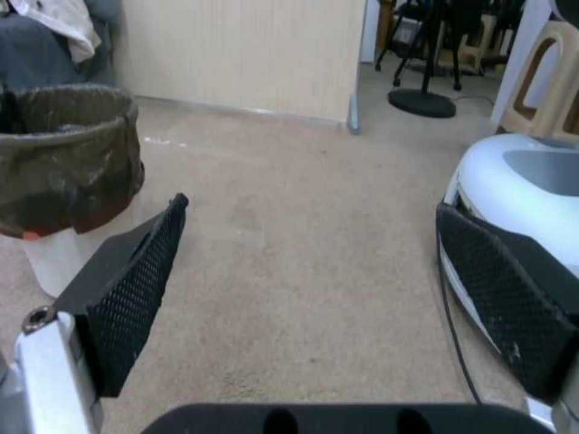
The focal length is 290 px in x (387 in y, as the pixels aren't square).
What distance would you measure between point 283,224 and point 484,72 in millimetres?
3207

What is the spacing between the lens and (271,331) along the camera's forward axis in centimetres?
52.8

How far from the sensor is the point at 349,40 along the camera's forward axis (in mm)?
1330

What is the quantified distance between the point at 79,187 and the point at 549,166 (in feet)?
2.800

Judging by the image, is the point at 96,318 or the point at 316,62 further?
the point at 316,62

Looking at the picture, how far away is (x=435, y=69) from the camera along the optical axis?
8.892 ft

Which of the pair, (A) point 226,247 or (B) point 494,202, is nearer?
(B) point 494,202

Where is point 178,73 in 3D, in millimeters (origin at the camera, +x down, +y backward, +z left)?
(-518, -1432, 544)

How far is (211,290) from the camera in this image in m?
0.592

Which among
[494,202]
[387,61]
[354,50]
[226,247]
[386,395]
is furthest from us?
[387,61]

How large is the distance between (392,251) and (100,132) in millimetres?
636

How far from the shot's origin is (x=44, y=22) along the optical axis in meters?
1.048

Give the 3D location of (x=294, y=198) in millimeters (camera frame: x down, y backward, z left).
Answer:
(-39, -898, -10)

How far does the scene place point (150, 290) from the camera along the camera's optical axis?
88mm

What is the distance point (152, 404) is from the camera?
41.7cm

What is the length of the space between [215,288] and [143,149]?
26.47 inches

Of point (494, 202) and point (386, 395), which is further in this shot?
point (494, 202)

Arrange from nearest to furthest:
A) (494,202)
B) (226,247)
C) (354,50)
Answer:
(494,202)
(226,247)
(354,50)

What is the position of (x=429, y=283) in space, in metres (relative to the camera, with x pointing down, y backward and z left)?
(0.112, -0.649, -0.307)

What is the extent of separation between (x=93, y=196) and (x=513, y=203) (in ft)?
2.224

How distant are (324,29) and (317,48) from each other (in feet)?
0.213

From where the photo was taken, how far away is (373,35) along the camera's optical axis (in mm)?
2864

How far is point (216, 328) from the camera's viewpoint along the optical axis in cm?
52.4
